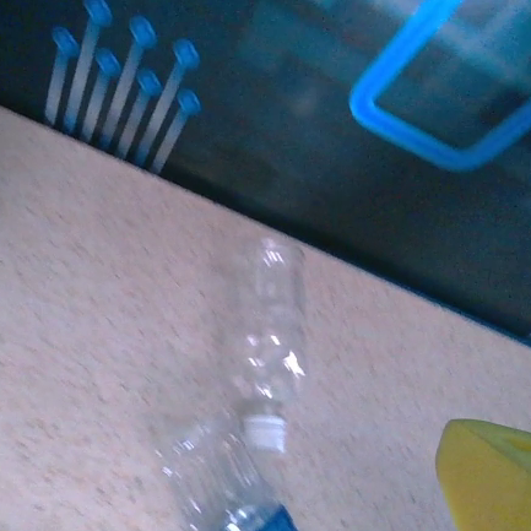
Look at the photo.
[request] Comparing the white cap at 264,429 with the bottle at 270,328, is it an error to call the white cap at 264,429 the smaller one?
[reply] no
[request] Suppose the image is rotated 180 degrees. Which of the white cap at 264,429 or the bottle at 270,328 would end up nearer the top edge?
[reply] the white cap
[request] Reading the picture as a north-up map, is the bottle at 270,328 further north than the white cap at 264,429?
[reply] yes
